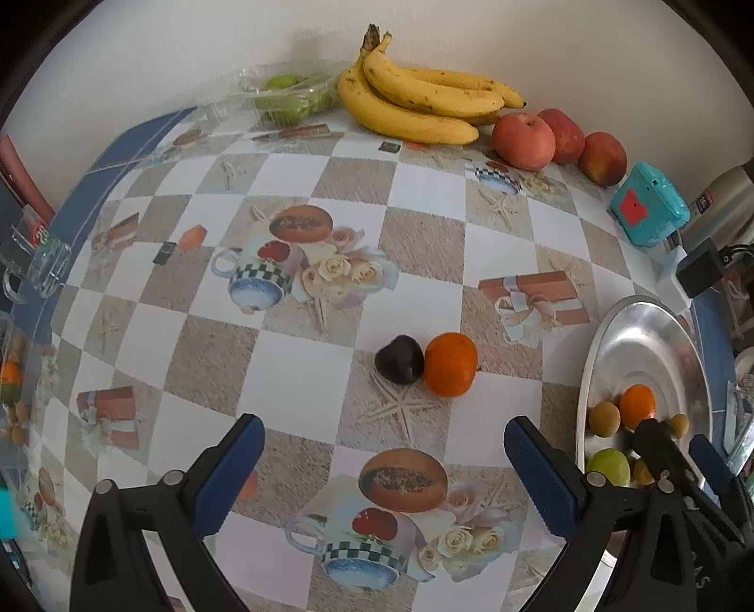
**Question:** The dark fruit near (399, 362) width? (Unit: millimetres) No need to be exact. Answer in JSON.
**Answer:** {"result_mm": 26}

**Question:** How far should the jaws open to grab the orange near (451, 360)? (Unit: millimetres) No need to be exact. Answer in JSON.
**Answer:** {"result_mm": 29}

